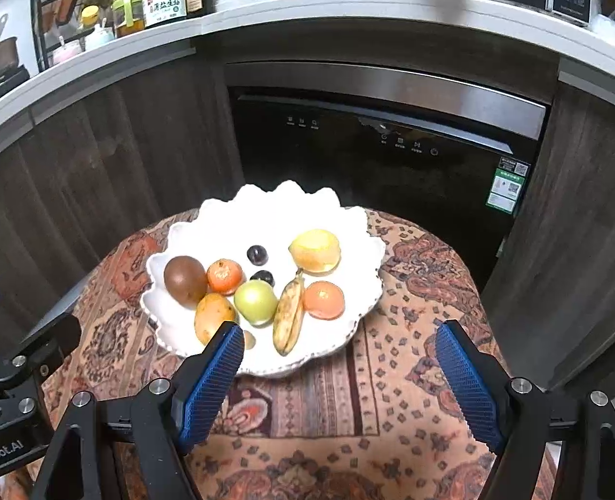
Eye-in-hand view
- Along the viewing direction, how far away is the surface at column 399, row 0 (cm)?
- 26 cm
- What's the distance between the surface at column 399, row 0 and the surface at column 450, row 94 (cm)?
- 14 cm
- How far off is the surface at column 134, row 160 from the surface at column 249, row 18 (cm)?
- 34 cm
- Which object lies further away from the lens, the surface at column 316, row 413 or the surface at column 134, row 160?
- The surface at column 134, row 160
